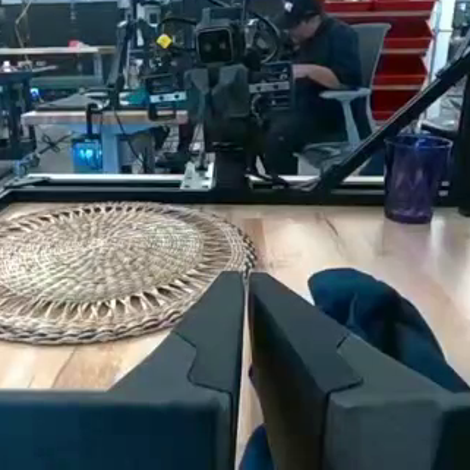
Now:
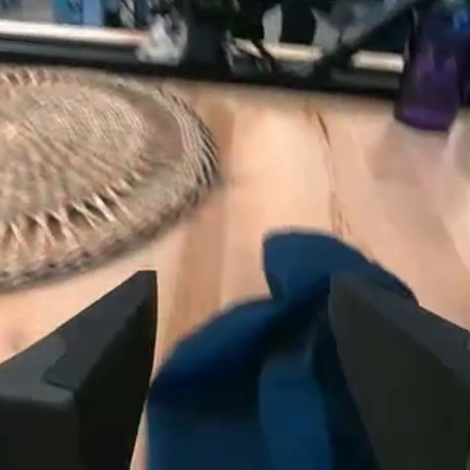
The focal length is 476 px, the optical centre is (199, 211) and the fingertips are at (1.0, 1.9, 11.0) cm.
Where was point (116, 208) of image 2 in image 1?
[192, 285]
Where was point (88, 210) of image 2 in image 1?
[172, 287]
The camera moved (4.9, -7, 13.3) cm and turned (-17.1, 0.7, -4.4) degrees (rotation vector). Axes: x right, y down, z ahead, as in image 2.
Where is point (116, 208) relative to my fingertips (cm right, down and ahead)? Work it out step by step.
Match in image 1: (192, 285)
Lens distortion: small
Without the rotation = (192, 285) rotated by (17.1, -0.7, 4.4) degrees = (186, 141)
Disparity in x = 186 - 116 = 70 px
Pixels from centre = 186 - 199 = -13 px
Depth = (focal length * move right - pixels from centre * move ahead) / disparity = (476 * 4.9 - (-13) * 13.3) / 70 = (2332.4 - (-172.9)) / 70 = 2505.3 / 70 = 35.8 cm
Right of the camera = (x - centre x) * depth / focal length = (116 - 199) * 35.8 / 476 = -6.2 cm
Down from the camera = (y - centre y) * depth / focal length = (208 - 211) * 35.8 / 476 = -0.2 cm
From the fingertips = (right, down, depth) - fingertips = (-6.2, -0.2, 35.8) - (1.0, 1.9, 11.0) = (-7.2, -2.1, 24.8) cm
Between the fingers? no
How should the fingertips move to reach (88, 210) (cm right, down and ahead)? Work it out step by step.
Match in image 1: (172, 287)
Lens distortion: small
Without the rotation = (172, 287) rotated by (17.1, -0.7, 4.4) degrees = (166, 141)
Disparity in x = 166 - 88 = 78 px
Pixels from centre = 166 - 199 = -33 px
Depth = (focal length * move right - pixels from centre * move ahead) / disparity = (476 * 4.9 - (-33) * 13.3) / 78 = (2332.4 - (-438.9)) / 78 = 2771.3 / 78 = 35.5 cm
Right of the camera = (x - centre x) * depth / focal length = (88 - 199) * 35.5 / 476 = -8.3 cm
Down from the camera = (y - centre y) * depth / focal length = (210 - 211) * 35.5 / 476 = -0.1 cm
From the fingertips = (right, down, depth) - fingertips = (-8.3, -0.1, 35.5) - (1.0, 1.9, 11.0) = (-9.3, -2.0, 24.5) cm
Between the fingers? no
